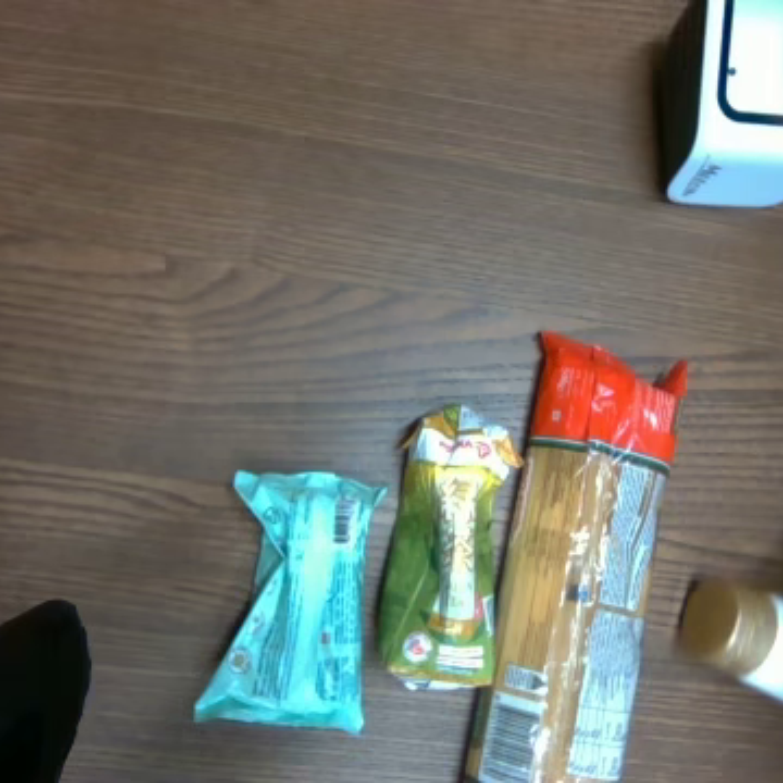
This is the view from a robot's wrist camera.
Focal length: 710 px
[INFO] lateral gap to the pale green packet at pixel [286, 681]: 7.7 centimetres to the left
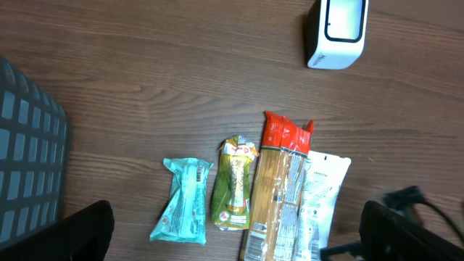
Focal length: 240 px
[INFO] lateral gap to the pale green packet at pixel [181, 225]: 7.4 centimetres to the left
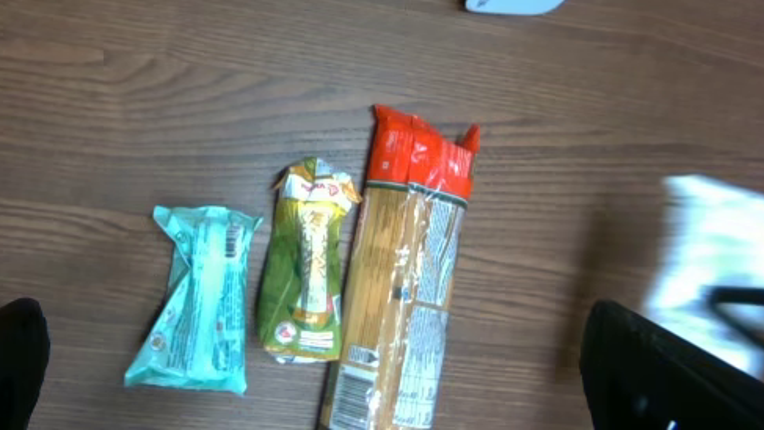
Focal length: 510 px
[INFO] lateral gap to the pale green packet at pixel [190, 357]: 7.7 centimetres to the left
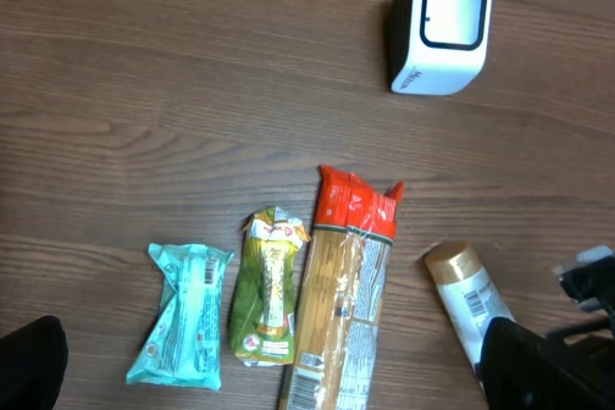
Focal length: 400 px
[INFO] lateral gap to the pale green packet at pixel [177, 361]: 7.7 centimetres to the left
